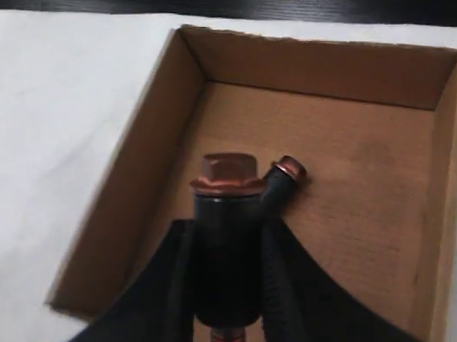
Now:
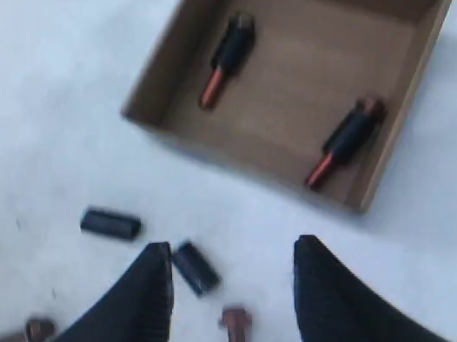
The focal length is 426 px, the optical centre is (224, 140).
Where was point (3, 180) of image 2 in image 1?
out of view
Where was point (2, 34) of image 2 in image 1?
out of view
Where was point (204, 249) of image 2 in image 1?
out of view
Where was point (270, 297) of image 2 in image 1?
out of view
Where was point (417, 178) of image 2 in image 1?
out of view
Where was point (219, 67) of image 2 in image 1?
hidden
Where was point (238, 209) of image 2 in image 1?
out of view
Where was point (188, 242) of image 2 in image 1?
out of view
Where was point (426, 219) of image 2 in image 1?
out of view
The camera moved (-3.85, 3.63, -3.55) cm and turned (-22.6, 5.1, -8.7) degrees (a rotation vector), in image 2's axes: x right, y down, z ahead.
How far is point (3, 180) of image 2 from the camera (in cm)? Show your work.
In image 1: out of view, so can't triangulate
Depth ≈ 27.7 cm
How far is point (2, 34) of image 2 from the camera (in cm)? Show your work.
In image 1: out of view, so can't triangulate
Depth ≈ 29.6 cm
